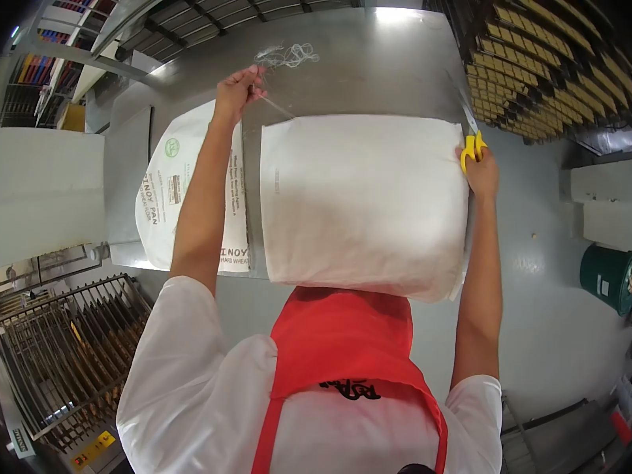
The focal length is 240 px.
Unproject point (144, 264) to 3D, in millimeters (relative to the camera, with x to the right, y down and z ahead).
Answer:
(-604, 88, 696)

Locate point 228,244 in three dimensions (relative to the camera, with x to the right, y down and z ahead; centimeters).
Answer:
(-21.8, 1.8, 58.1)

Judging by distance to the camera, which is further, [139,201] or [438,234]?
[139,201]

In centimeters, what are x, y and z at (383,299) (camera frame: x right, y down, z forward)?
(19.6, 18.1, 67.0)

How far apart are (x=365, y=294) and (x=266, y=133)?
1.540ft

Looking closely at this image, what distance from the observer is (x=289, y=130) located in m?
0.44

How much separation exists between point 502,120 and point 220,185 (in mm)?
1475

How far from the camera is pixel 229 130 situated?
37.2 cm

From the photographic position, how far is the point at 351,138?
439 mm

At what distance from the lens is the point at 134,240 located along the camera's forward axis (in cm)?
67.1

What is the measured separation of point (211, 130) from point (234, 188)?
219mm

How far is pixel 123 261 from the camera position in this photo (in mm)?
717

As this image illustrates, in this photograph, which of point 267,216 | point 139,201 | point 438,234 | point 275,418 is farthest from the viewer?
point 139,201

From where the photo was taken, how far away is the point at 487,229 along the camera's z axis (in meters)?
0.34

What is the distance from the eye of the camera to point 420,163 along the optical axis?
0.44 m

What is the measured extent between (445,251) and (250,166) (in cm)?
47.8

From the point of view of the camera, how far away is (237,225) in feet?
1.86

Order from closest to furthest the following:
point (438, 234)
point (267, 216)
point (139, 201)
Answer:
point (438, 234), point (267, 216), point (139, 201)

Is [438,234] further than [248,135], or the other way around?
[248,135]

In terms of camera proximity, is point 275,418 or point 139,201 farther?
point 139,201

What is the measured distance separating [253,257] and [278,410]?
427 millimetres

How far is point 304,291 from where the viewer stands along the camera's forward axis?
26.34 inches

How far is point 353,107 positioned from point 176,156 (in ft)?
1.63
